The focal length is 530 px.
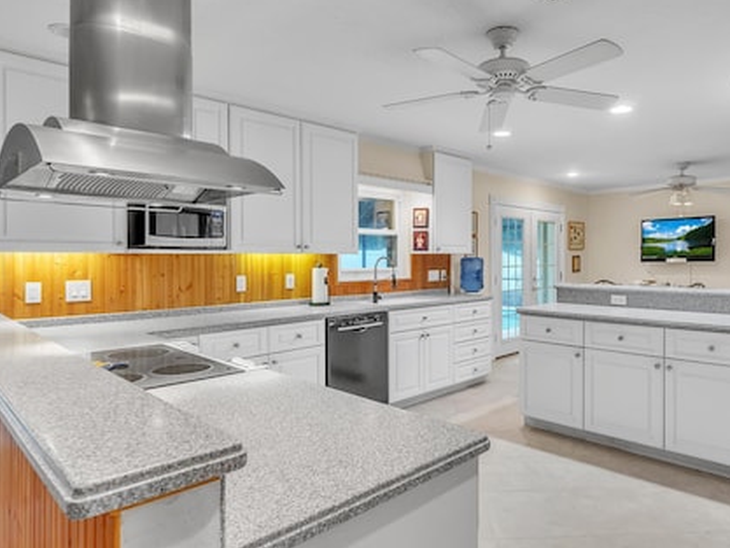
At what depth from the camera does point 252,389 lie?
5.74 ft

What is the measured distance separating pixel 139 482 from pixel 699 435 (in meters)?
3.30

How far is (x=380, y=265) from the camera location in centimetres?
526

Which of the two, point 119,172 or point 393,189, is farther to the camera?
point 393,189

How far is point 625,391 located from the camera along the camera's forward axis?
10.8 feet

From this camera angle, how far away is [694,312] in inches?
133

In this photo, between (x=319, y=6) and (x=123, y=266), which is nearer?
(x=319, y=6)

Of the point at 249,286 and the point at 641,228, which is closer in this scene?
the point at 249,286

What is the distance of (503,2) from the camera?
221cm

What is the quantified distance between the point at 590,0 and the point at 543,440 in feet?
9.18

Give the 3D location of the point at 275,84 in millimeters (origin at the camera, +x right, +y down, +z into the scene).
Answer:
(-544, -1195, 3445)

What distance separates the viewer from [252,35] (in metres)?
2.72

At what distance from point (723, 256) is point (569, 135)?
4070 millimetres

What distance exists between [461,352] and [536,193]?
3.25 metres

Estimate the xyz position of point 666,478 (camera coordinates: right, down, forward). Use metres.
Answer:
(1.77, 1.21, 2.95)

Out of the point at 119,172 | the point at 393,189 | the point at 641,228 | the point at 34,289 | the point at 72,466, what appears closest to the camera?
the point at 72,466

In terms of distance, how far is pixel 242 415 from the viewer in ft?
4.86

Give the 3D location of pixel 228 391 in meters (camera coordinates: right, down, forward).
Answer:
(-0.42, 0.37, 1.74)

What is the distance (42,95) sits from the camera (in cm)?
308

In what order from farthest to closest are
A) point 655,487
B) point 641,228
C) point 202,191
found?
point 641,228 → point 655,487 → point 202,191

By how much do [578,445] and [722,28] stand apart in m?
2.65

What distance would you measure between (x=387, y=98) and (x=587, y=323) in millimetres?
2065

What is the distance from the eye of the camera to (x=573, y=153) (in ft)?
17.6
